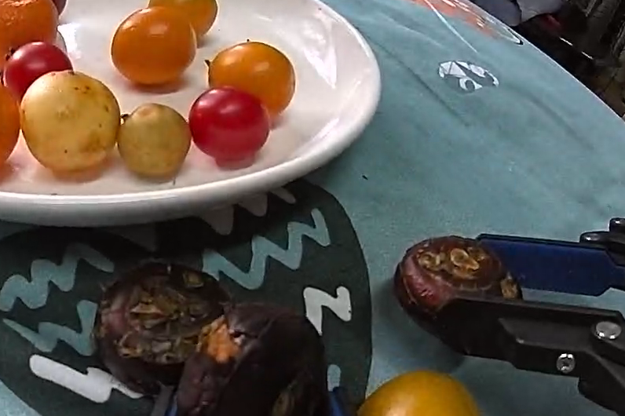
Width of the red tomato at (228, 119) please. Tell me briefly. About 0.030 m across.
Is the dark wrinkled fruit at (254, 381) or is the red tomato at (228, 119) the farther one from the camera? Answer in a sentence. The red tomato is the farther one.
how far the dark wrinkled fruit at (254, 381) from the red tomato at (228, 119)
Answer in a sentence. They're about 0.104 m apart.
